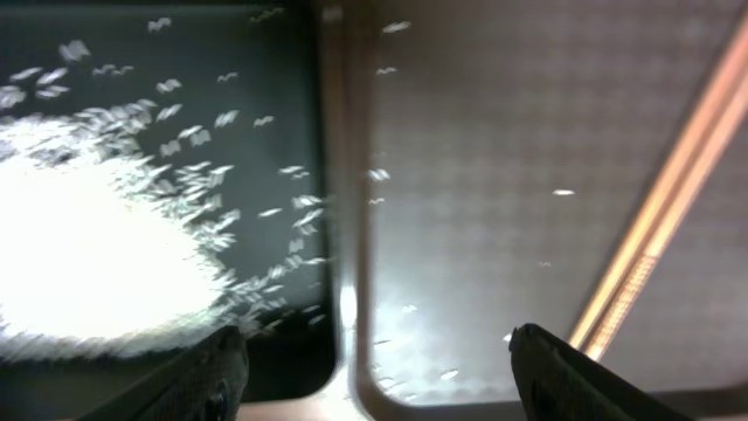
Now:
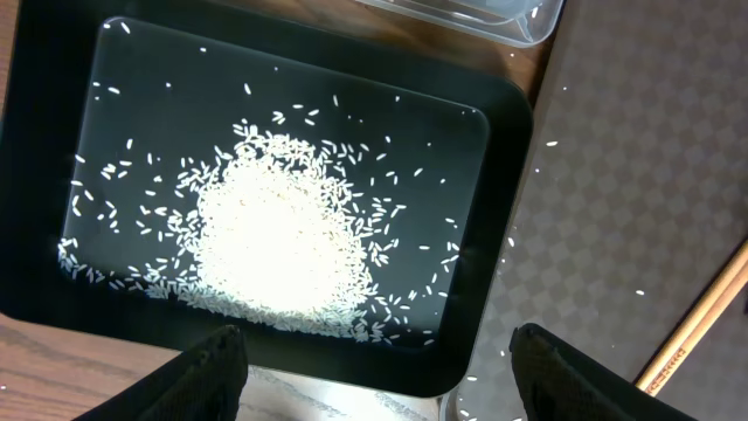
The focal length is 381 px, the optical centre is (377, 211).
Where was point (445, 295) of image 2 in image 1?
[320, 260]
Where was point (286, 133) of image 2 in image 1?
[32, 114]
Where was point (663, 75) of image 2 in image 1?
out of view
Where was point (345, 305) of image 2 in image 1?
[198, 307]
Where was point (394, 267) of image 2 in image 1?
[245, 244]
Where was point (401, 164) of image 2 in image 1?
[203, 114]
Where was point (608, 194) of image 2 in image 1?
[492, 78]
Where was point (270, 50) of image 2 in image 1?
out of view
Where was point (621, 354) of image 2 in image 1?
[555, 270]
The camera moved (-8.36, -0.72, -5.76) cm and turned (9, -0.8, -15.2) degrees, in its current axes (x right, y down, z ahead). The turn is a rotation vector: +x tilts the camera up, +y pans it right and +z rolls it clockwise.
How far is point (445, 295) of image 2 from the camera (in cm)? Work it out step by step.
Same point in image 1: (320, 260)
Lens distortion: small
Corrected for the turn = (320, 260) rotated by (-9, 0.8, 15.2) degrees = (305, 305)
Shift in x = 305 - 445 = -140 px
Pixels from centre = 305 - 377 = -72 px
Depth = (focal length * move right - pixels from centre * move ahead) / shift = (381 * (-8.36) - (-72) * (-5.76)) / (-140) = (-3185.16 - 414.72) / (-140) = -3599.88 / (-140) = 25.7 cm
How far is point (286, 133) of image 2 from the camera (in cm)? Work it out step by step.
Same point in image 1: (32, 114)
Lens distortion: small
Corrected for the turn = (32, 114) rotated by (-9, 0.8, 15.2) degrees = (84, 95)
Shift in x = 84 - 286 = -202 px
Pixels from centre = 84 - 377 = -293 px
Depth = (focal length * move right - pixels from centre * move ahead) / shift = (381 * (-8.36) - (-293) * (-5.76)) / (-202) = (-3185.16 - 1687.68) / (-202) = -4872.84 / (-202) = 24.1 cm
